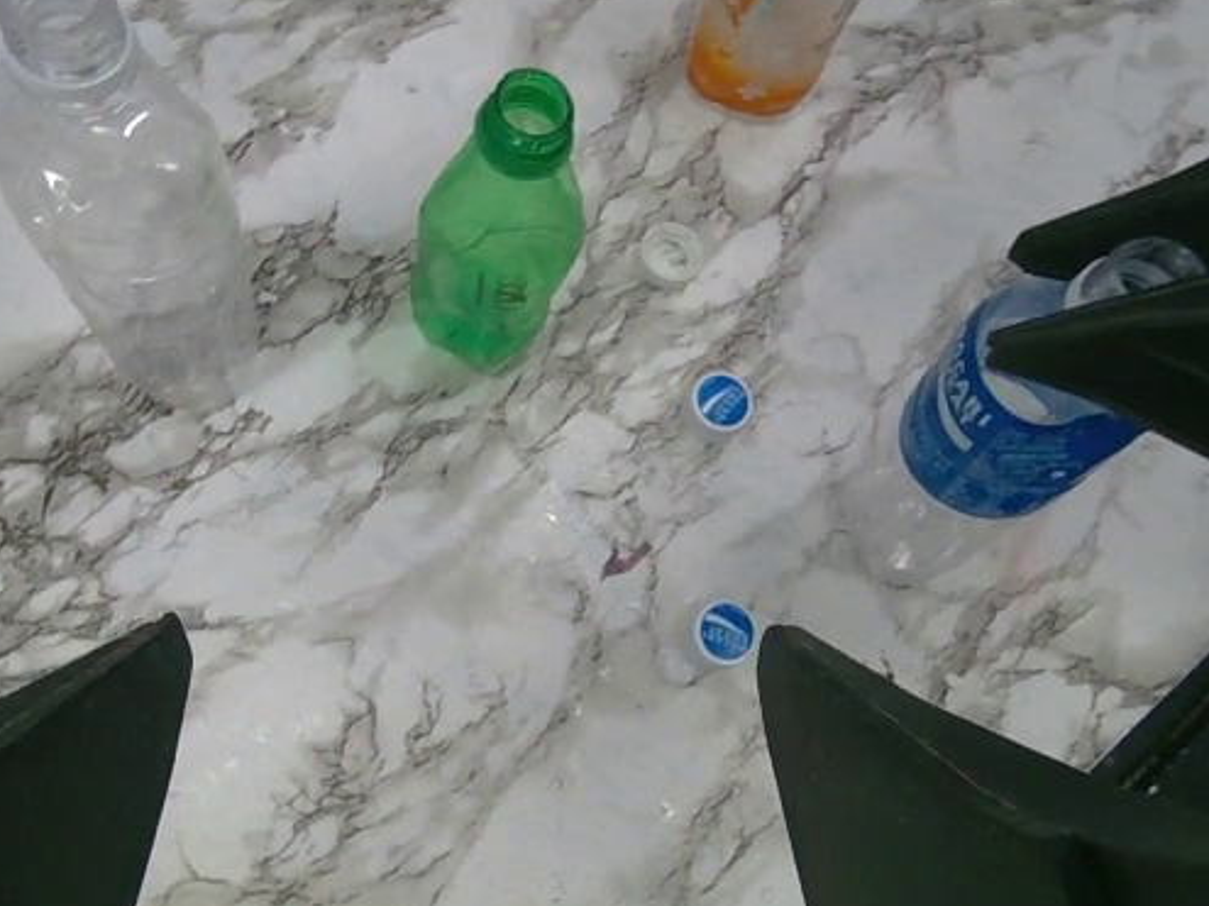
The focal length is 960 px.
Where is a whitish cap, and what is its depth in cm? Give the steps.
Position in the image: (672, 247)
Opposite edges: (638, 253), (704, 253)
Size in the image = 704 - 638 = 66 px
Real size ≈ 3.2 cm
Distance = focal length * real size / size in the image = 960 * 3.2 / 66 = 46.5 cm
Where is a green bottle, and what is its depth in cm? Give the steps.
Position in the image: (497, 233)
Opposite edges: (436, 183), (576, 253)
Size in the image = sqrt((576 - 436)^2 + (253 - 183)^2) = 157 px
Real size ≈ 5.6 cm
Distance = focal length * real size / size in the image = 960 * 5.6 / 157 = 34.2 cm
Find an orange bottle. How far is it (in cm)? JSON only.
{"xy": [777, 23], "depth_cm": 42.1}
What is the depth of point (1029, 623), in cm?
45.4
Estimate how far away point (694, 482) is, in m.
0.443
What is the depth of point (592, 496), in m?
0.434
